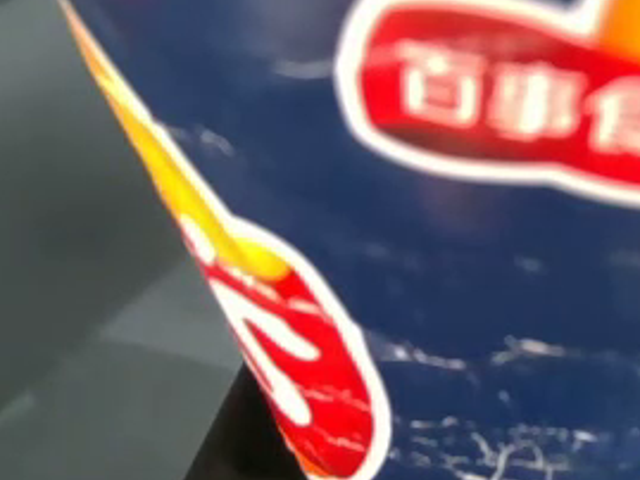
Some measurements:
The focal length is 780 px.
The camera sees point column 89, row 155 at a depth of 31.2 cm.
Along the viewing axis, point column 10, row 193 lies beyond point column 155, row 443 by 4.8 cm.
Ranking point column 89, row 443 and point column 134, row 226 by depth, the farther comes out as point column 134, row 226.
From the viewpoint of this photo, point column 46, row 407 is 25.0 cm away.
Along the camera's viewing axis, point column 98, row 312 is 27.2 cm out.
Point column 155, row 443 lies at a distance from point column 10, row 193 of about 11.1 cm.
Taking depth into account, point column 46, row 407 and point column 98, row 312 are 3.7 cm apart.
